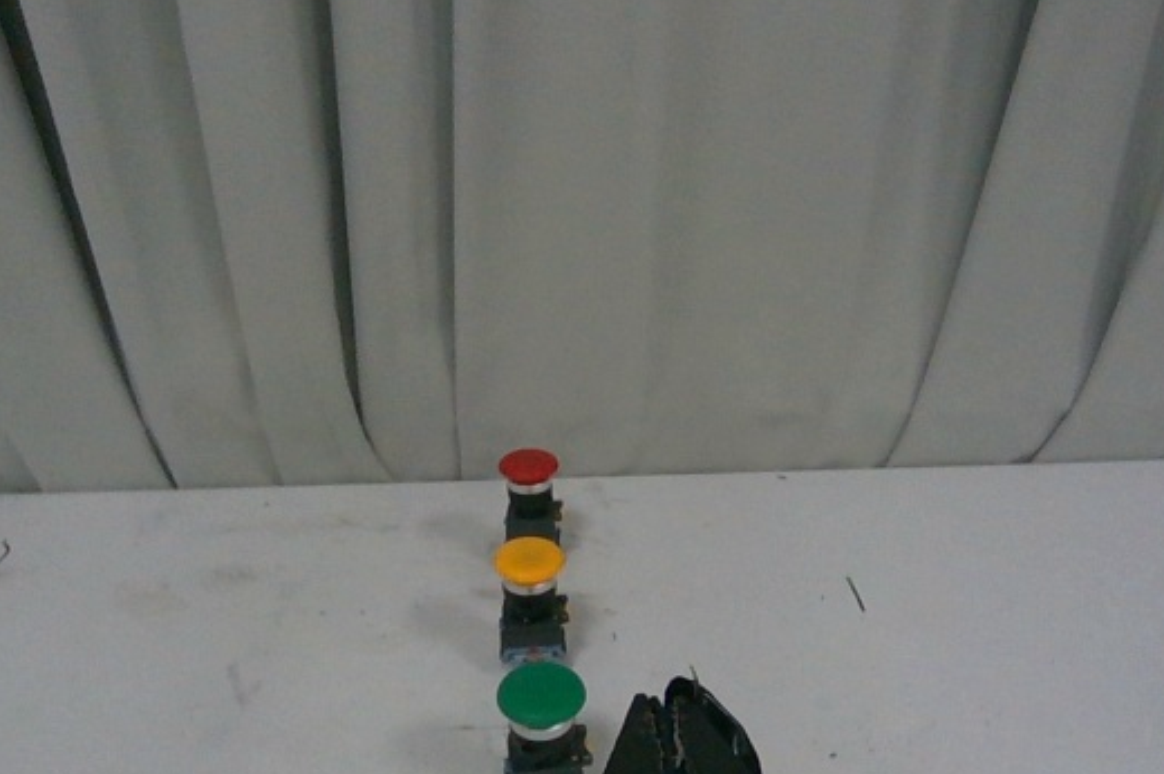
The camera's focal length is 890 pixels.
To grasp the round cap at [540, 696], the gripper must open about 0.038m.
